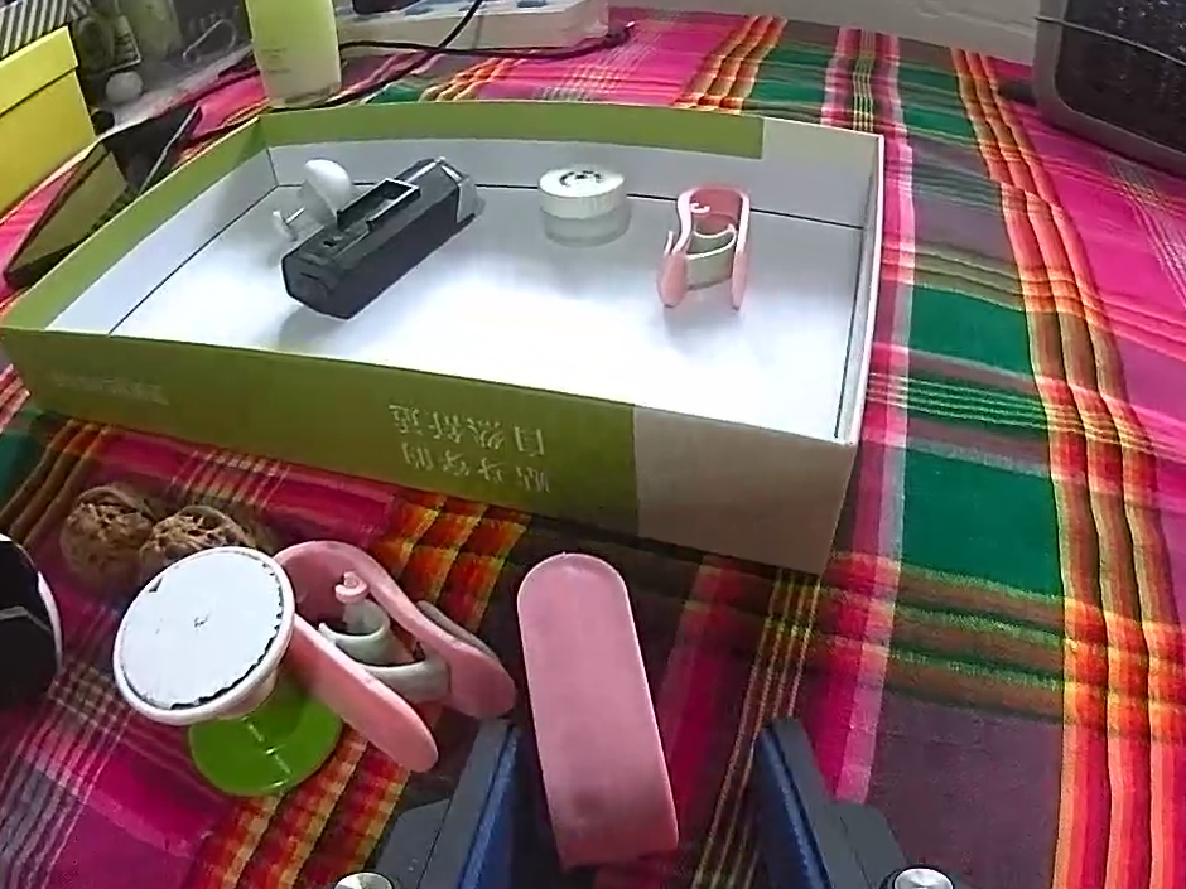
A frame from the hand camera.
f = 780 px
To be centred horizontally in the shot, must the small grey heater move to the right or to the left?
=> left
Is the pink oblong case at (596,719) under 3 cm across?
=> Yes
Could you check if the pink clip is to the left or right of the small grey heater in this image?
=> left
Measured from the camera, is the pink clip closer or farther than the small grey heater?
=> closer
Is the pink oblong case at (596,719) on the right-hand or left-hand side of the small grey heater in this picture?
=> left
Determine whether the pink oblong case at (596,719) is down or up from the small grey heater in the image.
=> down
